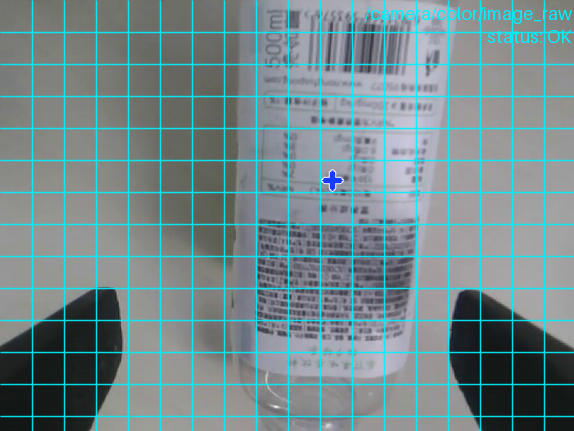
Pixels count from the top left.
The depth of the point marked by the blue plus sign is 119 mm.
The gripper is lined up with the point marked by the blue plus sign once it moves 11 mm to the right and 36 mm up.
